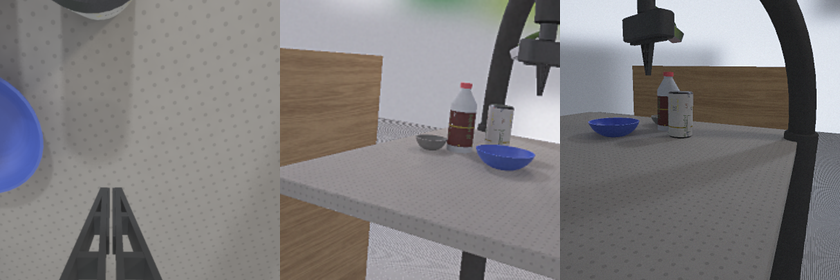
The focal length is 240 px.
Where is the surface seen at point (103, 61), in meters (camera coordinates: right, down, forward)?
(-0.036, -0.077, 0.234)

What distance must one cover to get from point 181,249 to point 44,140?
24.8 centimetres

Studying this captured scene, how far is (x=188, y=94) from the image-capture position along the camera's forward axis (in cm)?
26.0

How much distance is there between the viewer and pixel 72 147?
10.61 inches

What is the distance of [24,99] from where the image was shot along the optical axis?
0.202 metres

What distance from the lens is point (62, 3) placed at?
0.108 m

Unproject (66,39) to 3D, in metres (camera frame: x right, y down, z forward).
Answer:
(-0.070, -0.095, 0.222)

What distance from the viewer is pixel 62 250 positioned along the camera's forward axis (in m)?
0.336

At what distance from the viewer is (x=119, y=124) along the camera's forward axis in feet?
0.867

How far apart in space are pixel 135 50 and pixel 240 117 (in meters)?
0.136

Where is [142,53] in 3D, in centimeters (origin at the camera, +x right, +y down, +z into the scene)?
(0.2, -8.4, 23.6)

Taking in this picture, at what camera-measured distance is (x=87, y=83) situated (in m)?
0.241

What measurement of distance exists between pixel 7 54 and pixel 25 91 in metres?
0.039

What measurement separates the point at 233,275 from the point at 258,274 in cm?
3.8

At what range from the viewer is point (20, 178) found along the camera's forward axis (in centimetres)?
24.0

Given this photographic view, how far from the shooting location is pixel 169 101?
0.261m
